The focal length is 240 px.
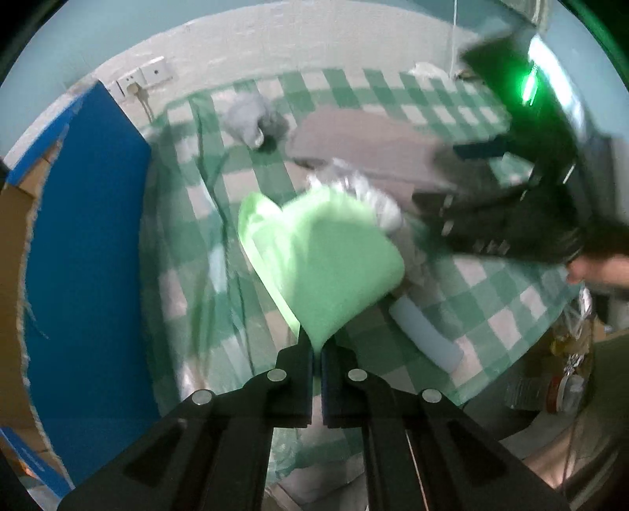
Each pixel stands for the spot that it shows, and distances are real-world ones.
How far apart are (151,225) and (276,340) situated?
0.470ft

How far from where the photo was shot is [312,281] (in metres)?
0.118

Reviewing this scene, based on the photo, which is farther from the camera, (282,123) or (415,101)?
(415,101)

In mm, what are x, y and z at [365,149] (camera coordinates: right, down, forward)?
(50, -111, 210)

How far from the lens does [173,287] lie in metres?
0.158

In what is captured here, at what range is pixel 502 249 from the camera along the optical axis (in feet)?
0.307

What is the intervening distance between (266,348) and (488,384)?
177 mm

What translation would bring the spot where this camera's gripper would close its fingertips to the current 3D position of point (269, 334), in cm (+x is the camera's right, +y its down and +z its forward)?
(-3.1, 1.4, 3.2)

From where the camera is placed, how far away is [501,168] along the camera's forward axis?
0.806 feet

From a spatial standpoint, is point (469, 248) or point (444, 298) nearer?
point (469, 248)

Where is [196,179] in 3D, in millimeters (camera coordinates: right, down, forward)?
(-105, -77, 190)

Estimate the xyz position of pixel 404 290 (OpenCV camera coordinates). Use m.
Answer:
(0.069, 0.019, 0.172)

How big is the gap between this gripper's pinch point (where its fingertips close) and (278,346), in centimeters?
4.4

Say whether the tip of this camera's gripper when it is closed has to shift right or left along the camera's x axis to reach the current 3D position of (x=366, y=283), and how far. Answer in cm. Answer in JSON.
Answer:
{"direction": "right", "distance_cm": 2.8}

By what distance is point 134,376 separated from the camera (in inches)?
4.85

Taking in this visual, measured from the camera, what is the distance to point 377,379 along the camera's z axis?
0.247ft

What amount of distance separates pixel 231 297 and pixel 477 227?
0.535 feet

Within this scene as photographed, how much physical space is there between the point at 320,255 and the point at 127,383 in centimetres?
15.6

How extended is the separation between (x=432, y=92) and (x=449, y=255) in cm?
27.5

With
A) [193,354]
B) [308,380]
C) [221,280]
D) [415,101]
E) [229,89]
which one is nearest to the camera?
[308,380]

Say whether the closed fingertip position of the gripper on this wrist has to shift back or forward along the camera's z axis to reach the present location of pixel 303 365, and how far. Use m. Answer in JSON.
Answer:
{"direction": "back", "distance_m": 0.043}

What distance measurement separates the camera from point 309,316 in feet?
0.369

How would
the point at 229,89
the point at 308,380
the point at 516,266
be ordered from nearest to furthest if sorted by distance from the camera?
the point at 308,380
the point at 516,266
the point at 229,89

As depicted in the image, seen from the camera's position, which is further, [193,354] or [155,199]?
[155,199]

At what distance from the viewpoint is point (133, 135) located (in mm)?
158

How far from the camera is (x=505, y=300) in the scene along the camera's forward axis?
0.176m

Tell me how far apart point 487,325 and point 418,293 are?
7.3cm
